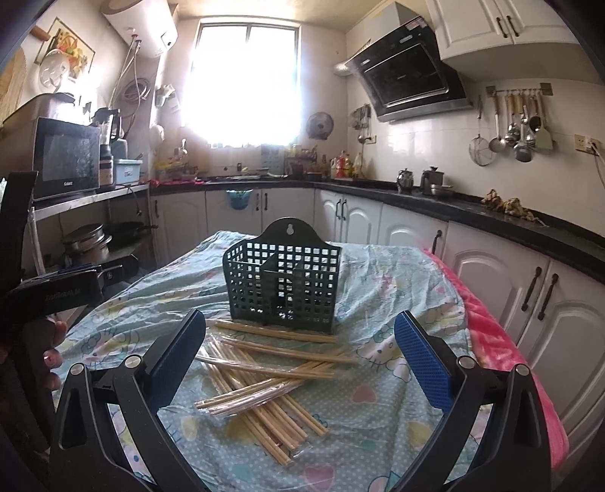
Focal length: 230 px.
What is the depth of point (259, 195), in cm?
168.6
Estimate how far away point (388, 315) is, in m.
0.396
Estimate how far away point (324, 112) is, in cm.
213.5
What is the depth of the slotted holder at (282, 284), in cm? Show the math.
Real size ≈ 18.0 cm
Edges: (222, 264), (338, 279)
Size in the image = sqrt((338 - 222)^2 + (279 - 264)^2) = 117 px
Depth = focal length * real size / size in the image = 230 * 18.0 / 117 = 35.4 cm
